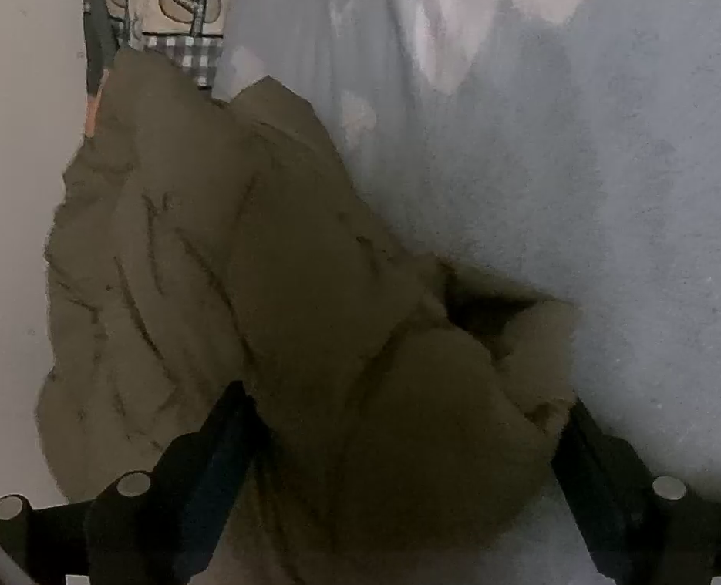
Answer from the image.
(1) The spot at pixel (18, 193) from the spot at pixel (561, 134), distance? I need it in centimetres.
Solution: Straight line: 112.4 cm.
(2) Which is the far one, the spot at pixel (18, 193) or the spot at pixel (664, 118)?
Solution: The spot at pixel (18, 193) is more distant.
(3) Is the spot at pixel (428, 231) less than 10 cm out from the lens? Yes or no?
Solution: No.
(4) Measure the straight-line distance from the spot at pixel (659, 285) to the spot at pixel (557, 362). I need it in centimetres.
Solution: Around 3.0 cm, point to point.
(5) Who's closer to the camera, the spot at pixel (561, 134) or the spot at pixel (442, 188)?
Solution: The nearer one is the spot at pixel (561, 134).
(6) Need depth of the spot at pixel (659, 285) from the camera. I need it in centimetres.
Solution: I'd say 9.1 cm.
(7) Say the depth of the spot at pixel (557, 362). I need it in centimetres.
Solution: It's roughly 10.5 cm from the lens.
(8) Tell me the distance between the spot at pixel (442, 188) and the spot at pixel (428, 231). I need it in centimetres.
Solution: My estimate is 1.6 cm.
